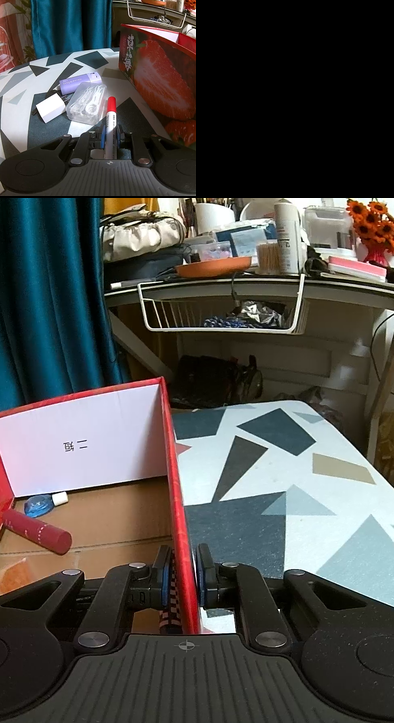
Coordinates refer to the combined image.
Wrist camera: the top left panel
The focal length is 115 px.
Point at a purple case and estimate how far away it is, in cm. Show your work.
Position in the image: (78, 82)
Edges: (60, 88), (100, 76)
Apparent size = √((100 − 60)² + (88 − 76)²) = 42 px
True size ≈ 8.9 cm
Distance = focal length × true size ÷ apparent size = 115 × 8.9 ÷ 42 = 24.4 cm
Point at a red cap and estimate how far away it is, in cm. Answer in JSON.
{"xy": [111, 104], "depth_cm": 18.2}
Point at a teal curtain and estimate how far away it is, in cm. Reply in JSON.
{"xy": [69, 24], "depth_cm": 36.1}
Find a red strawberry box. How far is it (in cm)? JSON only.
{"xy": [166, 82], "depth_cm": 15.1}
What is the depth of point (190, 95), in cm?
11.1
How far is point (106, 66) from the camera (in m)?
0.333
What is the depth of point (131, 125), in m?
0.184
